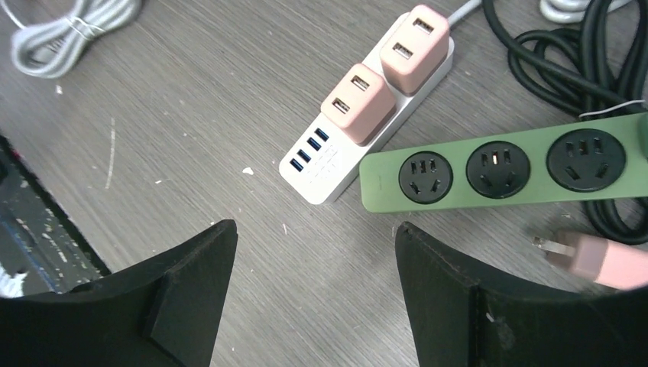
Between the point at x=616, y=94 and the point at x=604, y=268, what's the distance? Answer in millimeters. 107 millimeters.
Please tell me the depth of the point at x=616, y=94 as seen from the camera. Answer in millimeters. 202 millimeters.
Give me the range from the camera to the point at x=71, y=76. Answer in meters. 0.387 meters.
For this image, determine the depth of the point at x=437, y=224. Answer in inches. 10.2 inches.
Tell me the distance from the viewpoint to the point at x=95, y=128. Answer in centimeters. 37.3 centimeters.
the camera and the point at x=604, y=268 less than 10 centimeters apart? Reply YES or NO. NO.
